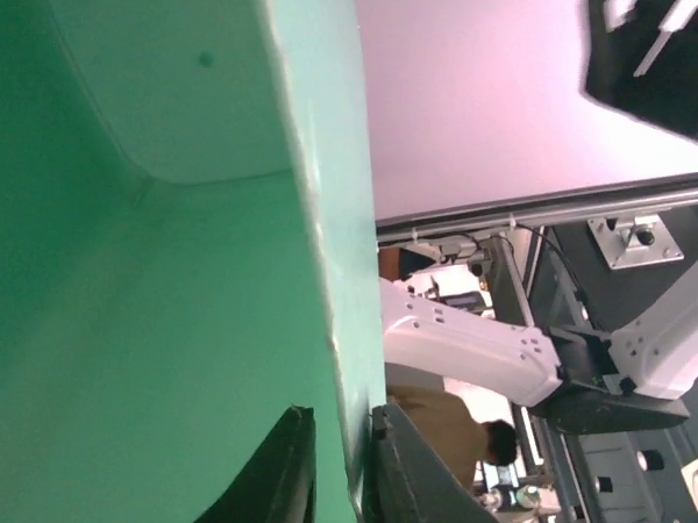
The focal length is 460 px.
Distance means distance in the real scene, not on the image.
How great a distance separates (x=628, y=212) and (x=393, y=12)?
19.58 inches

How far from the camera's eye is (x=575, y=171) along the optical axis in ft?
2.260

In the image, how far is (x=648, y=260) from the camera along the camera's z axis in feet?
2.516

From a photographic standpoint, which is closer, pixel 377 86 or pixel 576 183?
pixel 377 86

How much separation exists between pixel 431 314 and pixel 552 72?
0.359 m

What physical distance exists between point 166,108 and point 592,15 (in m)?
0.239

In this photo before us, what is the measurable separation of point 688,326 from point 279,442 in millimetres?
426

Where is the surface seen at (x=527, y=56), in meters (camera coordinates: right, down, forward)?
(0.208, -0.239, 0.537)

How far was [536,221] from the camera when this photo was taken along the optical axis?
733 millimetres

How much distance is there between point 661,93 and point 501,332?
23.2 centimetres

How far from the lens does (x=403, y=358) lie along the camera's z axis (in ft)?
1.310

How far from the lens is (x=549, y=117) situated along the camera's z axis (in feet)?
1.996

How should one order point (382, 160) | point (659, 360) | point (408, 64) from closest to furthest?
point (659, 360) → point (408, 64) → point (382, 160)

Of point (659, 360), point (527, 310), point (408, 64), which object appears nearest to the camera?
point (659, 360)

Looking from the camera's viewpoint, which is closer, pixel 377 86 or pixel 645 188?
pixel 377 86

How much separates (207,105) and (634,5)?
23.7 centimetres

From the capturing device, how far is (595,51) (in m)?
0.236

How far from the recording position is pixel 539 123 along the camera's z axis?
61.4cm

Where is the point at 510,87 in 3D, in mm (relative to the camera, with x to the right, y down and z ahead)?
(199, -214, 568)

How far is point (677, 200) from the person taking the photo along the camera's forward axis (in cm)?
71.1

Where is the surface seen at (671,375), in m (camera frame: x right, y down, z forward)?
(0.286, 0.102, 0.406)

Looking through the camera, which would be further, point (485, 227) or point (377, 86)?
point (485, 227)

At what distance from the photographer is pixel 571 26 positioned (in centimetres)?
51.3
